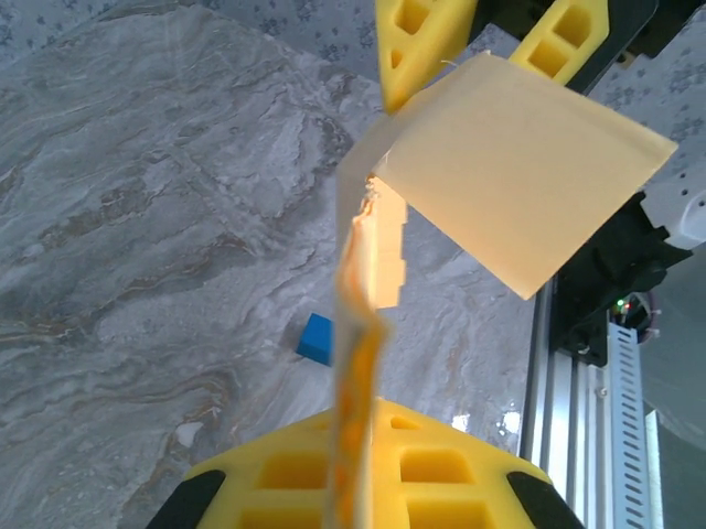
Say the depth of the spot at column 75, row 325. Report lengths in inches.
roughly 15.1 inches
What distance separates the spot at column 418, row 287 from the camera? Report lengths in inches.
roughly 19.8 inches
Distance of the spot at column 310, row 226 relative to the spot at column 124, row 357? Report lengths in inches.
roughly 9.3 inches
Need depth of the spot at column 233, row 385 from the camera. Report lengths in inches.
roughly 15.4 inches
